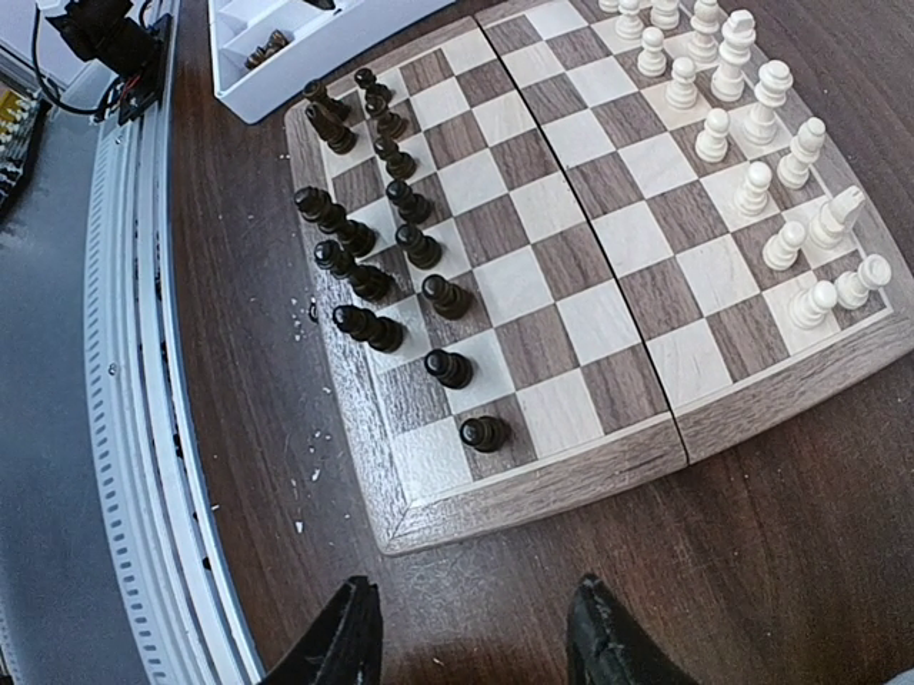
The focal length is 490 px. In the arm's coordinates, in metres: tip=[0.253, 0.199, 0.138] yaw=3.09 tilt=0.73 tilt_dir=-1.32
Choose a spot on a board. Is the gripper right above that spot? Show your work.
Board: pixel (630, 338)
Spot straight below the gripper: (544, 529)
Gap right in the image ≈ 0.044 m
Gap up in the image ≈ 0.079 m
Image right, in the arm's axes = (cos(yaw), sin(yaw)) = (cos(3.09), sin(3.09)) = (-0.999, 0.052)
Image up, in the arm's axes = (-sin(yaw), cos(yaw)) = (-0.052, -0.999)
Move = gap right * image right + gap up * image up = 0.044 * (-0.999, 0.052) + 0.079 * (-0.052, -0.999) = (-0.048, -0.077) m
Goal = tip + move = (0.253, 0.199) + (-0.048, -0.077) = (0.205, 0.122) m
Distance to move = sqrt((-0.048)^2 + (-0.077)^2) = 0.091 m
Lined up (within 0.02 m)? 0.091 >= 0.02, so no
